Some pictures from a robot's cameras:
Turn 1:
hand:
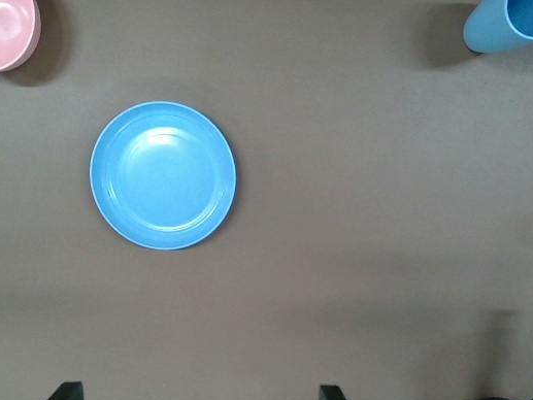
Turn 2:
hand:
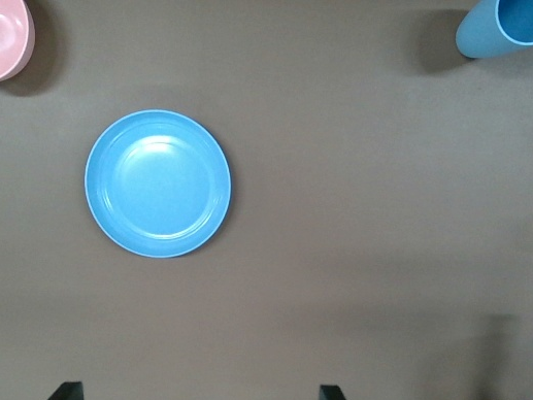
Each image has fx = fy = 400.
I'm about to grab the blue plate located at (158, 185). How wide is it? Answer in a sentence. The real width of the blue plate located at (158, 185) is roughly 201 millimetres.
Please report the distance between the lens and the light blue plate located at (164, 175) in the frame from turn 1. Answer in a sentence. Along the camera's viewing axis, the light blue plate located at (164, 175) in the frame from turn 1 is 556 millimetres out.
